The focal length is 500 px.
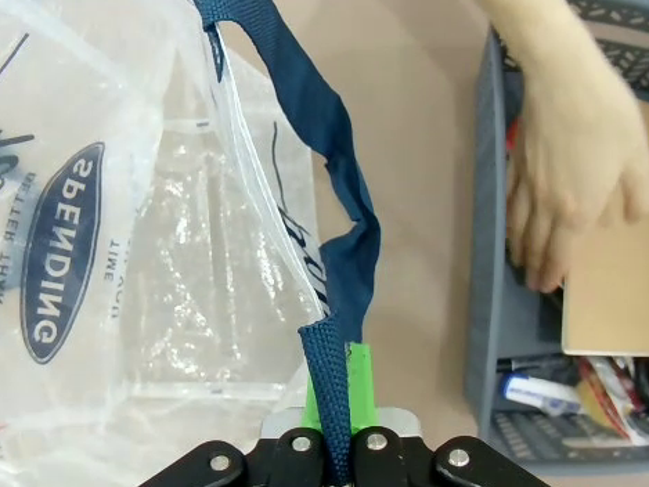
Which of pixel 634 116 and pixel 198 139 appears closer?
pixel 634 116

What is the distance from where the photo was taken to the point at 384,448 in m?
0.099

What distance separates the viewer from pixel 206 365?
0.391 metres

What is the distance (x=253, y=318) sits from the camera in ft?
1.285

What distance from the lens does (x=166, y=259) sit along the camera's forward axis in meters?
0.397

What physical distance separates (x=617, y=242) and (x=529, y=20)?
19.5cm

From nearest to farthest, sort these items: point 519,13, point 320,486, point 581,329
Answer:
point 320,486, point 519,13, point 581,329

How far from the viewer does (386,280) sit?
39.4cm

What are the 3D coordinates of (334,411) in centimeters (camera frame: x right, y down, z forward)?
(0.2, 3.7, 10.7)

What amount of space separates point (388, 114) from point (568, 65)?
18.0 centimetres

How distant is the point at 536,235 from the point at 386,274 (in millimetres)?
124

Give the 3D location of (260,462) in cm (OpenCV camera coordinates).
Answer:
(-1.3, 4.5, 9.7)

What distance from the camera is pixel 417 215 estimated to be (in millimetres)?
399

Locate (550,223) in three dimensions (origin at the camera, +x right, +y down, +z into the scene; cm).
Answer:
(14.9, -1.3, 30.9)

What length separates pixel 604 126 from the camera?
263 mm

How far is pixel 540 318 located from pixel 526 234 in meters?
0.084

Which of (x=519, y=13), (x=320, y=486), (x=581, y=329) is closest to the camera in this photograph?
(x=320, y=486)

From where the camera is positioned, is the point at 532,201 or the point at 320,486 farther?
the point at 532,201

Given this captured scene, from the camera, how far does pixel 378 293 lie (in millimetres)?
393

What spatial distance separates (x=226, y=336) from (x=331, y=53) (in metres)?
0.260

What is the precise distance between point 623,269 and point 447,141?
0.177m

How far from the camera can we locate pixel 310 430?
0.344ft
